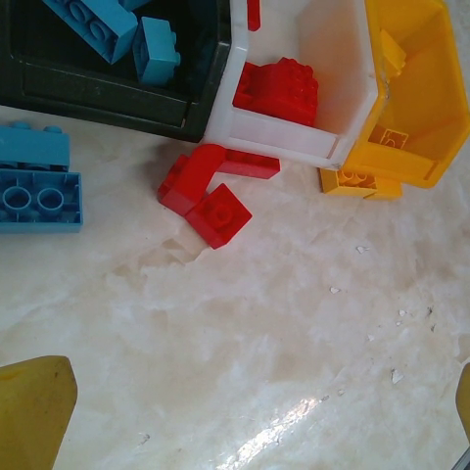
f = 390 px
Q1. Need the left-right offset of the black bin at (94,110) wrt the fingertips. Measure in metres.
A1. left 0.103 metres

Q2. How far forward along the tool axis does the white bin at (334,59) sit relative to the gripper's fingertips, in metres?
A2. 0.287 metres

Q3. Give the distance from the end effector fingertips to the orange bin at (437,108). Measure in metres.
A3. 0.360 metres

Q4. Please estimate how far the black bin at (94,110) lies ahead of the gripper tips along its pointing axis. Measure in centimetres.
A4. 16.9 centimetres

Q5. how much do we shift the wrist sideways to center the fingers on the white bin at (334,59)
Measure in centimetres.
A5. right 5.6 centimetres

